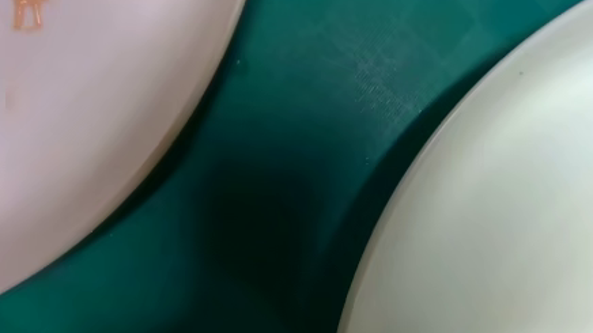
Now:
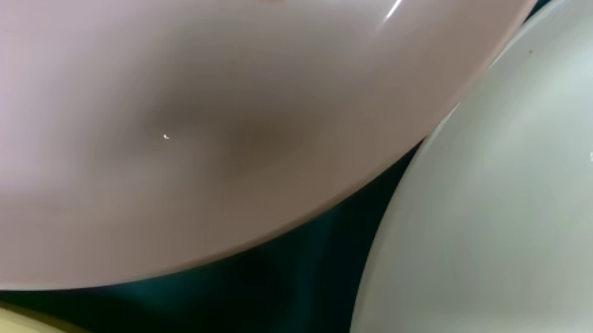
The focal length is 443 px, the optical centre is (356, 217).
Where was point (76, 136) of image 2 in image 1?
out of view
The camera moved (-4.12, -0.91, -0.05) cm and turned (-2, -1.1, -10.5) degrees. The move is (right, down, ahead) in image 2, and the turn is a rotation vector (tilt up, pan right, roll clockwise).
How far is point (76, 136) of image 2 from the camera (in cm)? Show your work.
Match in image 1: out of view, so can't triangulate
Depth by eye ≈ 8.7 cm
